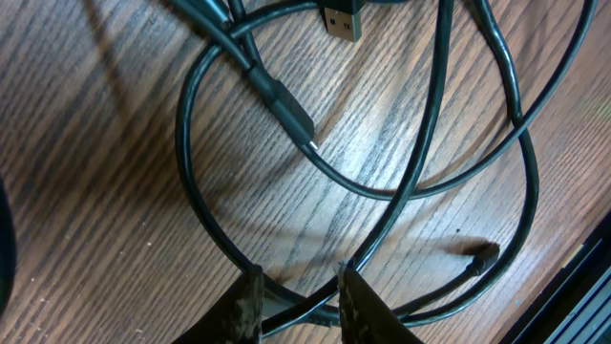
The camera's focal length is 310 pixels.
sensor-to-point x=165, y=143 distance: 11.1 centimetres
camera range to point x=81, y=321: 12.4 centimetres
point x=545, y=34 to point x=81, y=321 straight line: 24.0 centimetres
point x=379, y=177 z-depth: 14.4 centimetres
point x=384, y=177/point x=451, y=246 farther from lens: Point x=451, y=246
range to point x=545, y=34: 14.5 centimetres
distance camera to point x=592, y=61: 16.0 centimetres
